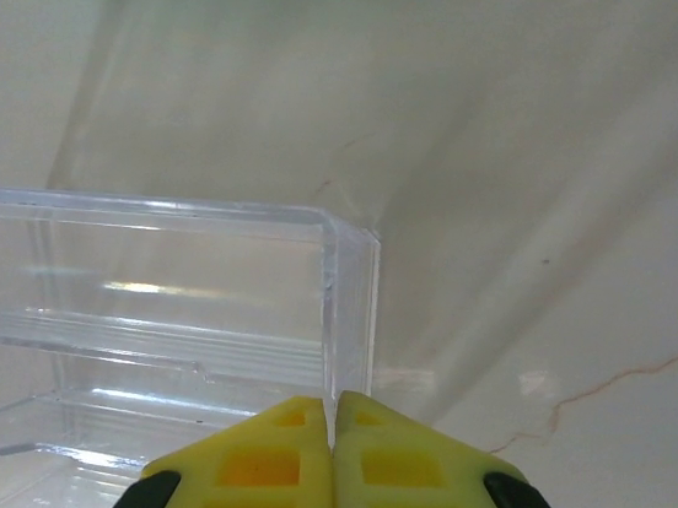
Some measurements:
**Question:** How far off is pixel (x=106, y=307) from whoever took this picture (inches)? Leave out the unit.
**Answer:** 6.0

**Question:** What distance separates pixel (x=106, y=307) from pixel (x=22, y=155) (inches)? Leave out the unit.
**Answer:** 2.1

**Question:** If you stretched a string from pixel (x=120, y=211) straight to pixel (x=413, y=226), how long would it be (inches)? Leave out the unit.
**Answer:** 3.4

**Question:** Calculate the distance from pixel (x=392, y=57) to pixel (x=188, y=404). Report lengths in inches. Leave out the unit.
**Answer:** 4.9

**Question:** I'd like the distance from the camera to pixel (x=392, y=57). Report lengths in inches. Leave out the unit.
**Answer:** 4.6

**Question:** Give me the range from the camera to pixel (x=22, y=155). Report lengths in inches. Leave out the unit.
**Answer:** 5.5

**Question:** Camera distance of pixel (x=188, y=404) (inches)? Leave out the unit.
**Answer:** 6.2

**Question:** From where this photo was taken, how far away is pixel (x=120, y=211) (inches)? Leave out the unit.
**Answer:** 5.5

